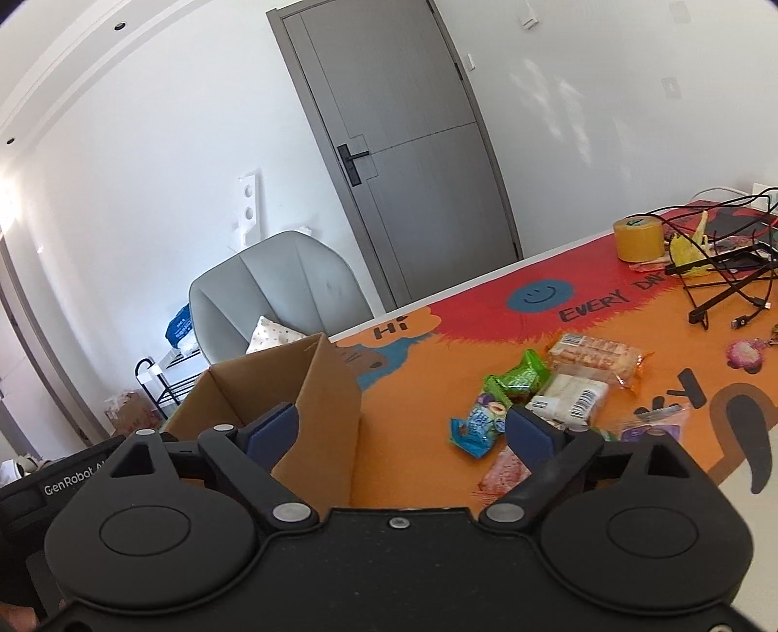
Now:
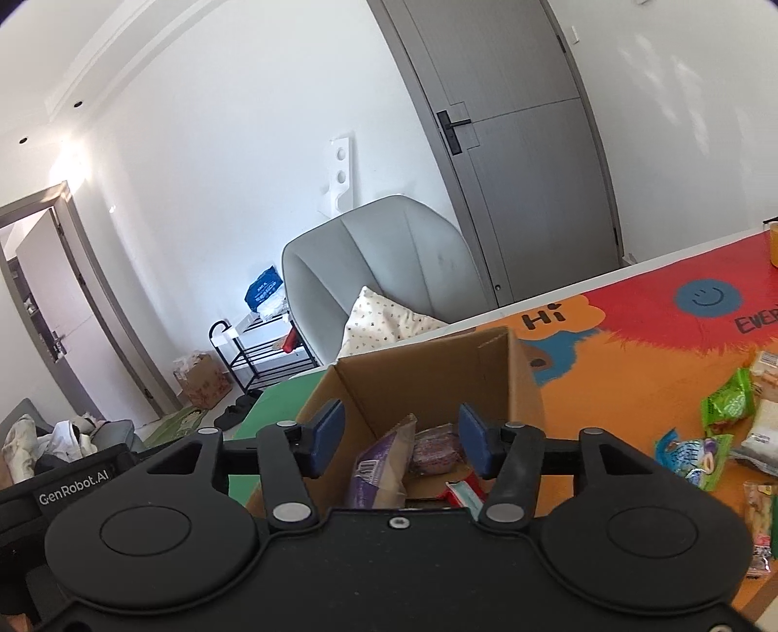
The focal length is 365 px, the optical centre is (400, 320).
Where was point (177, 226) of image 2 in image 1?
[100, 266]
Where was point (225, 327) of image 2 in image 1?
[149, 364]
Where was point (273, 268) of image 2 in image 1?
[190, 304]
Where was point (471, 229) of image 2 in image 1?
[373, 255]
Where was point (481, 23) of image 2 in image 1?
[381, 56]
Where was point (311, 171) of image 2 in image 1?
[222, 209]
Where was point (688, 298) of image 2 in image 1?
[520, 298]
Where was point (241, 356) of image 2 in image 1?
[167, 392]
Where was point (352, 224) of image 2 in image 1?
[250, 260]
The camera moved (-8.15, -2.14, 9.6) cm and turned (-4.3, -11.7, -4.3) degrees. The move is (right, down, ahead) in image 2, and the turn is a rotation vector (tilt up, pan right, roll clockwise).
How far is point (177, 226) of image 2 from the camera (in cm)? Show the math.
Same point in image 1: (100, 266)
Lens distortion: too large to triangulate
Depth ≈ 190.4 cm
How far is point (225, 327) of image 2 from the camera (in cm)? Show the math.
Same point in image 1: (149, 364)
Lens distortion: too large to triangulate
Depth ≈ 217.0 cm
